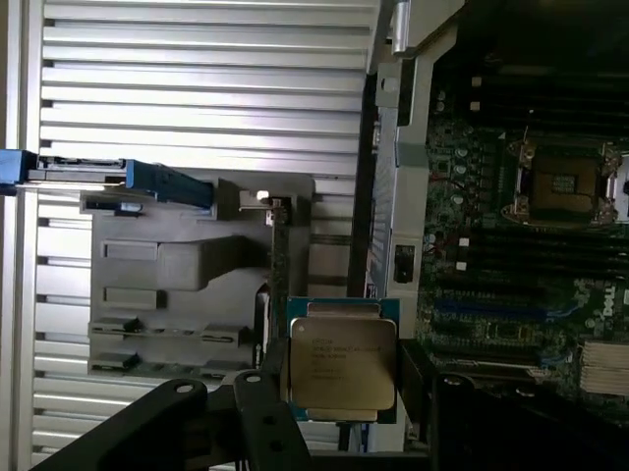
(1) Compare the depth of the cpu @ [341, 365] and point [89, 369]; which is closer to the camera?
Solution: the cpu @ [341, 365]
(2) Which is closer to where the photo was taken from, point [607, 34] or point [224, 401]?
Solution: point [224, 401]
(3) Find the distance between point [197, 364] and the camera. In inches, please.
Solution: about 14.7 inches
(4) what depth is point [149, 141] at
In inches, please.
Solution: about 14.9 inches
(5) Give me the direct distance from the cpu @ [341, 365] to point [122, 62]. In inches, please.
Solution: about 14.9 inches
